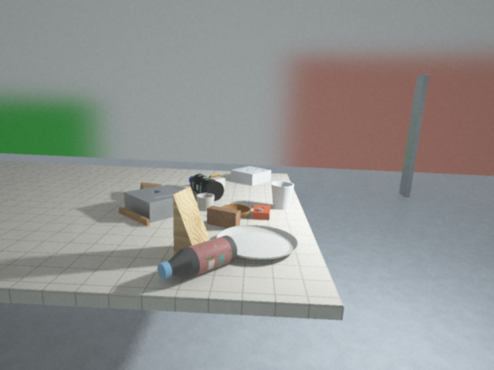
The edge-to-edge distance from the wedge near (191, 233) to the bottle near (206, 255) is 1.3 centimeters.
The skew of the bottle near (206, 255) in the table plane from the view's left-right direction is 44°.
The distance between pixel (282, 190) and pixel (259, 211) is 12.0 centimeters.
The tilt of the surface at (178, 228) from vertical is 0°.
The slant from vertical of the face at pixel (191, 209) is 23°.
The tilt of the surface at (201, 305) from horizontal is 90°.
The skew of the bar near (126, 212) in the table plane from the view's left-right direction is 42°.
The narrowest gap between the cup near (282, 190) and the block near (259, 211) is 3.7 centimeters.
